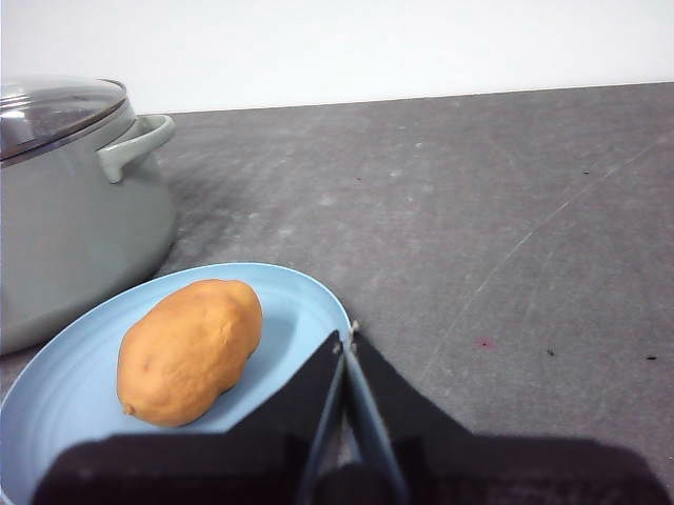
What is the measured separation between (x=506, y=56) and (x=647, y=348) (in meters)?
0.530

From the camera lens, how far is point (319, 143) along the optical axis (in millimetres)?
627

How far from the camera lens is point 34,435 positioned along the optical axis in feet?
0.865

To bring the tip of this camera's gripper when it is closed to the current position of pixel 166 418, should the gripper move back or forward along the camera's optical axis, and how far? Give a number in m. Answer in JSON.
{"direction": "forward", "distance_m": 0.110}

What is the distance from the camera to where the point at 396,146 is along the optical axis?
1.916 ft

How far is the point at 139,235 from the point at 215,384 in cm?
15.9

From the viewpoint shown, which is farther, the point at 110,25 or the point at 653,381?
the point at 110,25

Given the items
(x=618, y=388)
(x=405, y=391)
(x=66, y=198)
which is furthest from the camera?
(x=66, y=198)

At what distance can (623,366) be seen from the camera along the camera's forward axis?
0.265 m

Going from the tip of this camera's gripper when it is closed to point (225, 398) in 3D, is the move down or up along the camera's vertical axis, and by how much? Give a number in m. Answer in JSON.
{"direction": "down", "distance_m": 0.061}

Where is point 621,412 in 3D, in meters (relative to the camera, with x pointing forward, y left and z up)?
(0.241, -0.140, -0.082)

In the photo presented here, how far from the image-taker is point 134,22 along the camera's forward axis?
2.519ft

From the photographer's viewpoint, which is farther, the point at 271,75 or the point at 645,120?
the point at 271,75

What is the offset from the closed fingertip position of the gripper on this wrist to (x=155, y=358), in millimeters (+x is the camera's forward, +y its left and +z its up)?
(108, 96, -29)

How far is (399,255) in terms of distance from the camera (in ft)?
1.261

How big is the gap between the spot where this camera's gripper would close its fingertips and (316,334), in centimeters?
18.2

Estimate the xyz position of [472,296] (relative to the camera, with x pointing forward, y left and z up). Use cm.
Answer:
(33.1, -8.8, -3.2)

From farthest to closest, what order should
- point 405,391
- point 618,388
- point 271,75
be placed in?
point 271,75 → point 618,388 → point 405,391

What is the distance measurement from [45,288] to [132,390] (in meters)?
0.121

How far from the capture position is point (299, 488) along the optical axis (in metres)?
0.068

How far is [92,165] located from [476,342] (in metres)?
0.275

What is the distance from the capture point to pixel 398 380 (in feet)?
0.331

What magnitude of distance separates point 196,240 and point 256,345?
0.195m

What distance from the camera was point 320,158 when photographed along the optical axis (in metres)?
0.584

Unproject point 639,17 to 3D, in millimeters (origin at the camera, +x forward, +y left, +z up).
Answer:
(614, -381, 304)

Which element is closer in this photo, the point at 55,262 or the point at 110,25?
the point at 55,262
